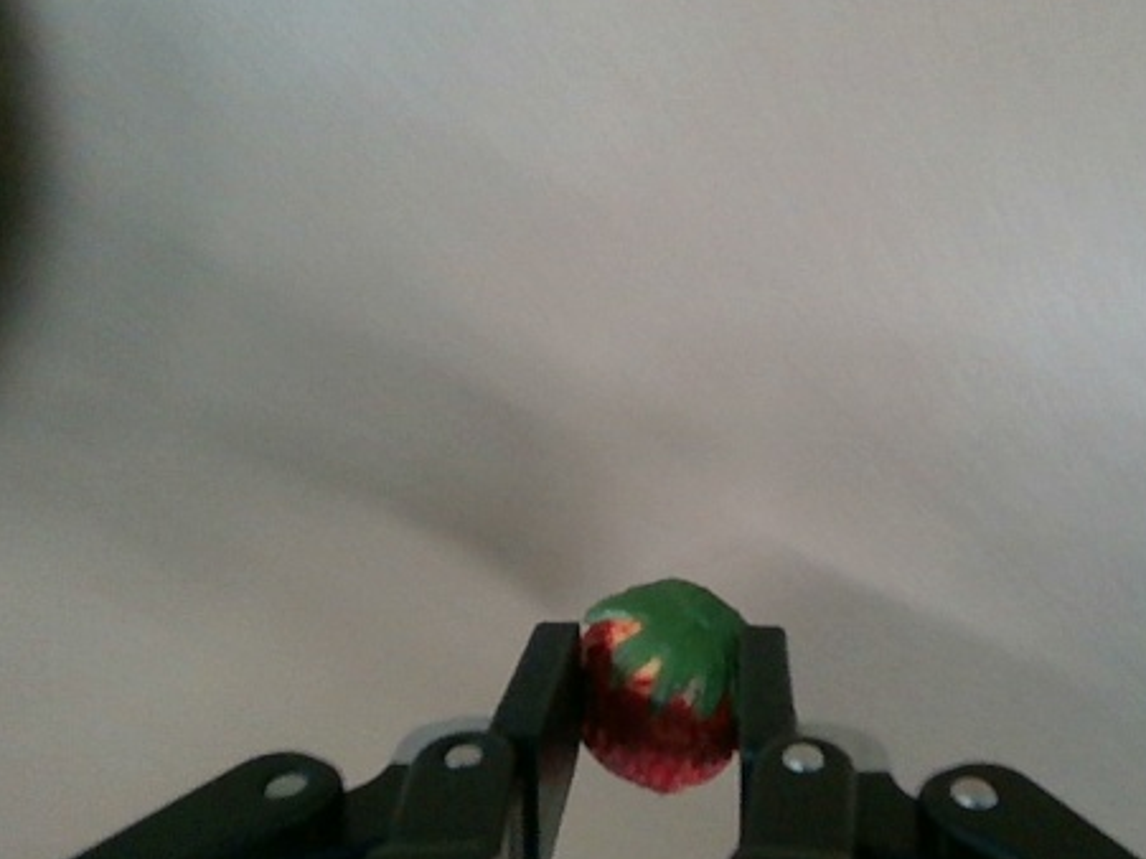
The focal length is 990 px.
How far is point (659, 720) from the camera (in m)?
0.15
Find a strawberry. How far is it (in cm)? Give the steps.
Location: (656, 641)
Edge pixels: (663, 580), (663, 791)
Apparent size = 791 - 580 = 211 px
Actual size ≈ 3.2 cm
Depth = focal length * actual size / apparent size = 990 * 3.2 / 211 = 15.0 cm
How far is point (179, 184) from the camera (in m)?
0.21
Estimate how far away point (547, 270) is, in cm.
21.1
